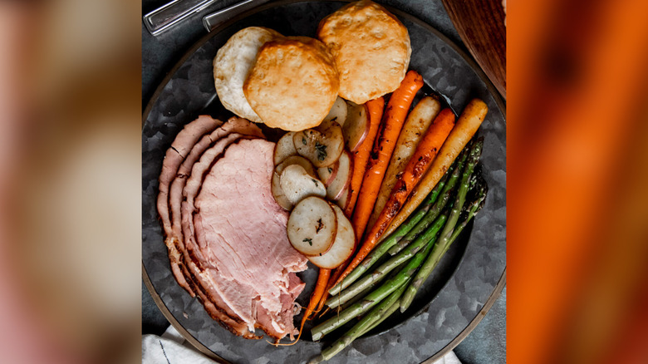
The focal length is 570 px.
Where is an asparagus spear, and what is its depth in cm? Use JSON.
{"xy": [445, 230], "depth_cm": 46.7}
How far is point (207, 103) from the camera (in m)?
0.472
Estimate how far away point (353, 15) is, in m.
0.433
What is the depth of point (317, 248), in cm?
45.5
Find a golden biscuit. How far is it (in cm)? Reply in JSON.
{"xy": [292, 83], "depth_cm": 41.5}
